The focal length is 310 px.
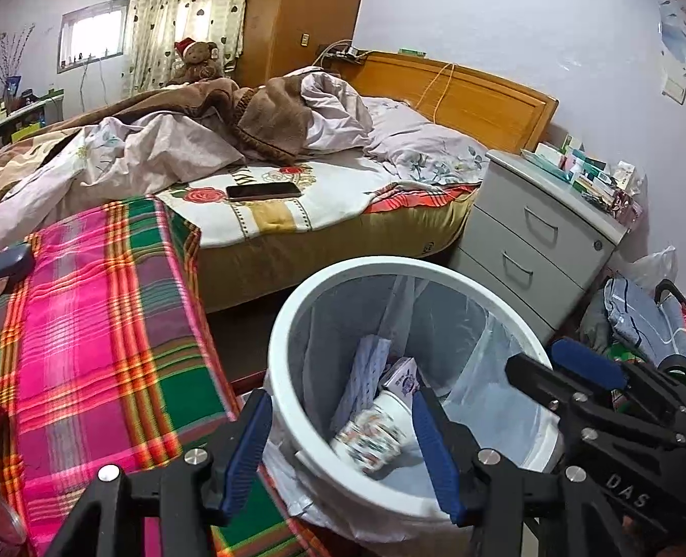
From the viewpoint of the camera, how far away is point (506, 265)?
2.443 feet

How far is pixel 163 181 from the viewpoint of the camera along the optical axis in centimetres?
61.3

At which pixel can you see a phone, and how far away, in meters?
[264, 191], 0.653 meters

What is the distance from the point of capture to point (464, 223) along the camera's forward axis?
83.1cm

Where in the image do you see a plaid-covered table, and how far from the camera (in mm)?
(107, 331), 188 mm

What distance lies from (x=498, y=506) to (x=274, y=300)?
698 millimetres

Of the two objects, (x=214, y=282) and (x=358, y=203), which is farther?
(x=358, y=203)

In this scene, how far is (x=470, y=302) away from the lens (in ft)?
0.998

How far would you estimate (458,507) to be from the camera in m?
0.057

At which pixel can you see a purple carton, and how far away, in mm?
(401, 374), 324 mm

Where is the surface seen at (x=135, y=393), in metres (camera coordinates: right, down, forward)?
(-0.134, 0.069, 0.159)

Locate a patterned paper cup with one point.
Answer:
[371, 435]

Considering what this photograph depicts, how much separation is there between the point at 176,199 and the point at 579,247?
2.899ft

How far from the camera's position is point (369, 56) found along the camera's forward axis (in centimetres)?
145.2

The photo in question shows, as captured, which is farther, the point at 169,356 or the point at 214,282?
the point at 214,282

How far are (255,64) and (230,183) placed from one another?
1620 mm

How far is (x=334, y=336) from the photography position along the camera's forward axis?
301 millimetres

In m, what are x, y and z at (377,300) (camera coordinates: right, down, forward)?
(0.035, 0.022, 0.317)

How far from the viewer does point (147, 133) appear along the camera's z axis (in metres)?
0.562

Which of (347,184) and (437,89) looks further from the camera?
(437,89)

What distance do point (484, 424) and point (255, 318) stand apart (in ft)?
1.782

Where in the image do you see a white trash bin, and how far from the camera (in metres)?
[346, 290], 0.290 metres
